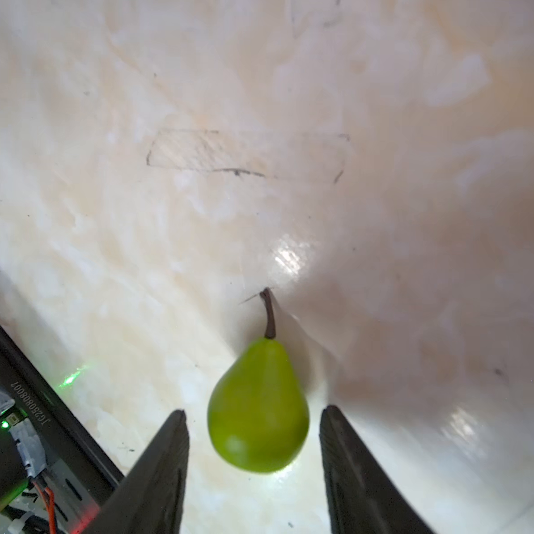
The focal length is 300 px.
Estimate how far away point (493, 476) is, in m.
0.09
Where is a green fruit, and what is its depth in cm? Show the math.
Position in the image: (258, 404)
Edges: (210, 399), (294, 371)
Span in pixels = √((294 − 210)² + (399 − 371)²) = 89 px
Real span ≈ 2.7 cm
Distance = focal length × real span ÷ span in pixels = 300 × 2.7 ÷ 89 = 9.1 cm
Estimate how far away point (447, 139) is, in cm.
6.9
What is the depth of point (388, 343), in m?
0.09
